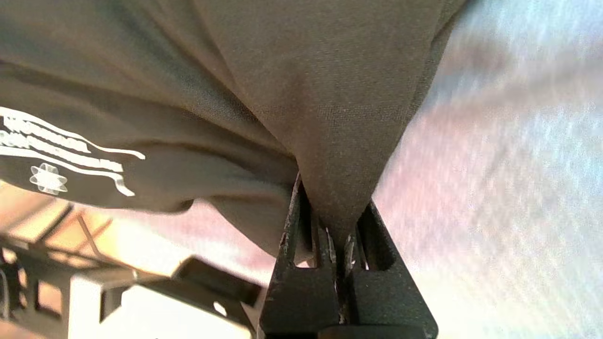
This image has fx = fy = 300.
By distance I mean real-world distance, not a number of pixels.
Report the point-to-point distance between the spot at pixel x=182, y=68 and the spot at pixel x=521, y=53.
As the crow flies, the spot at pixel x=182, y=68 to the spot at pixel x=521, y=53 is 14.1 centimeters.

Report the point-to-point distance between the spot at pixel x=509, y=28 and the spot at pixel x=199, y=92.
As the crow flies, the spot at pixel x=509, y=28 to the spot at pixel x=199, y=92 is 12.8 centimeters.

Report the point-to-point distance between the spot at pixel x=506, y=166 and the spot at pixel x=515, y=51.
As the crow flies, the spot at pixel x=506, y=166 to the spot at pixel x=515, y=51 is 5.9 centimeters.

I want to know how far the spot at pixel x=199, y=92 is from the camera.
Looking through the camera, the spot at pixel x=199, y=92 is about 13.9 centimeters away.

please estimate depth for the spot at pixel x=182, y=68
Judging by eye, the spot at pixel x=182, y=68 is 13.8 centimeters from the camera.

